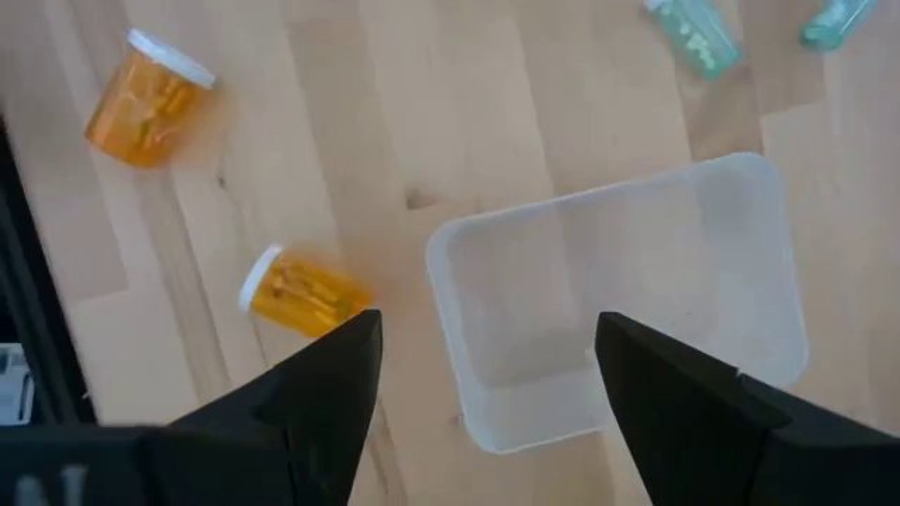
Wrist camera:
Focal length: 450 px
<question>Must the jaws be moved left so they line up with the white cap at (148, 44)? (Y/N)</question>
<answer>Y</answer>
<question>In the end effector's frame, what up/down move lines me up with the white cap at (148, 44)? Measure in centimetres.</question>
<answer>up: 7.6</answer>
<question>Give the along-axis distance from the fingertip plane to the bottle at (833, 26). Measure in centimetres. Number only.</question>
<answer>20.7</answer>
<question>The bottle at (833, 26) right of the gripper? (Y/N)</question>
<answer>Y</answer>
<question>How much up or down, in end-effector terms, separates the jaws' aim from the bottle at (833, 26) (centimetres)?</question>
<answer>up: 8.9</answer>
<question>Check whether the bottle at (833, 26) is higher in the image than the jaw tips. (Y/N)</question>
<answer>Y</answer>
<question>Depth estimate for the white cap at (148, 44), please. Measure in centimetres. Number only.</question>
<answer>23.6</answer>
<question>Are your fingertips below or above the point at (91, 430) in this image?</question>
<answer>above</answer>
